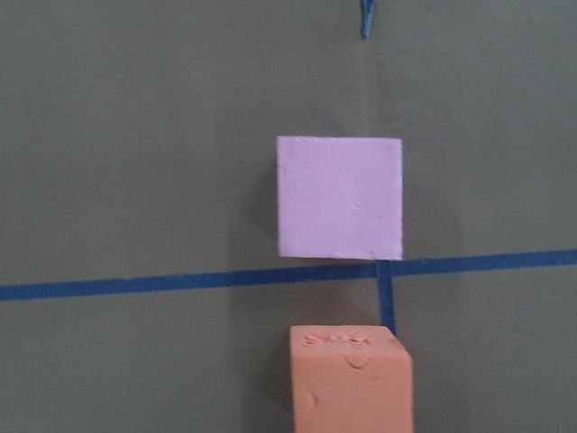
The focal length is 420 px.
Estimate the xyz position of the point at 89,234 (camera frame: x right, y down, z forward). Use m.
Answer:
(-0.129, 0.010, 0.271)

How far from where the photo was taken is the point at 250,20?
265 millimetres

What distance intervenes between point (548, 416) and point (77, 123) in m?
0.362

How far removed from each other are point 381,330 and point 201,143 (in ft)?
0.540

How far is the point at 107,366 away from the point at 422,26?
29.9 cm

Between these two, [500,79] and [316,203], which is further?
[500,79]

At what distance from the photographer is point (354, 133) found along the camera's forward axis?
26.9 centimetres

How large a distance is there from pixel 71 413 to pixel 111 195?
0.148 m

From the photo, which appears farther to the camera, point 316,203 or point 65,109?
point 65,109

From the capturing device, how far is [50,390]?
276 millimetres

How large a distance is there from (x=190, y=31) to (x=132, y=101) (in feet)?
0.191

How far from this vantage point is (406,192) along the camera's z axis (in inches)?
10.67

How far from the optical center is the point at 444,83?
0.268 meters

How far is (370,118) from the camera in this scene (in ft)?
0.881

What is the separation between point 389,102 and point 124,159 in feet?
0.570

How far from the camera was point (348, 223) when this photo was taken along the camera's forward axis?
0.212m

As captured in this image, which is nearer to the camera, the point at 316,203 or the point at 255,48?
the point at 316,203

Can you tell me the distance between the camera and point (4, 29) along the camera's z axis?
26.5 centimetres

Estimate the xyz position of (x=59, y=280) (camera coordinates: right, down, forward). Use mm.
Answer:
(-149, 41, 272)

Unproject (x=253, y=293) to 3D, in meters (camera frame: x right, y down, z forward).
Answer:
(-0.023, 0.049, 0.271)

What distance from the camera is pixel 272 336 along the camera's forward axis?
272 mm
